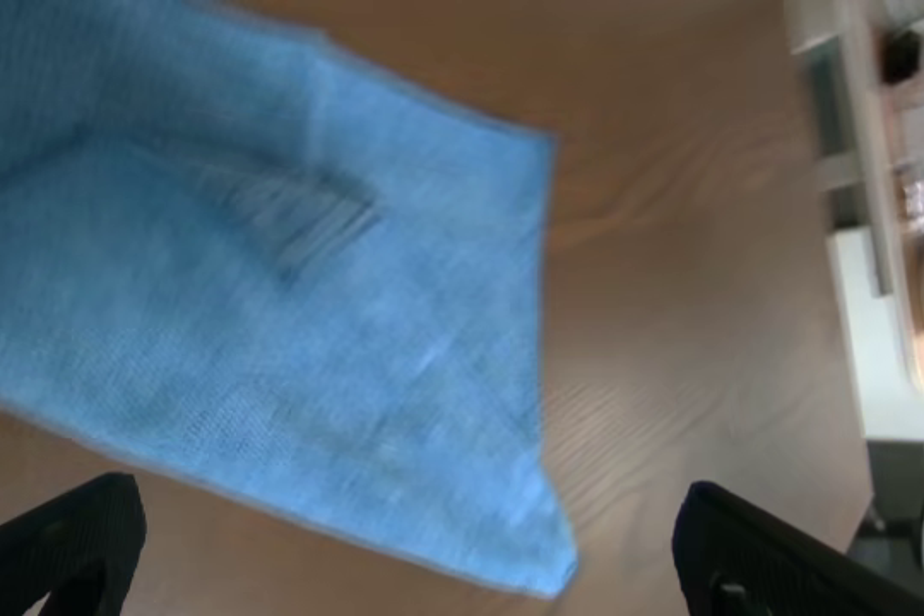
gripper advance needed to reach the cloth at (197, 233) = 12.0 cm
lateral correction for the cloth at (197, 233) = 7.4 cm left
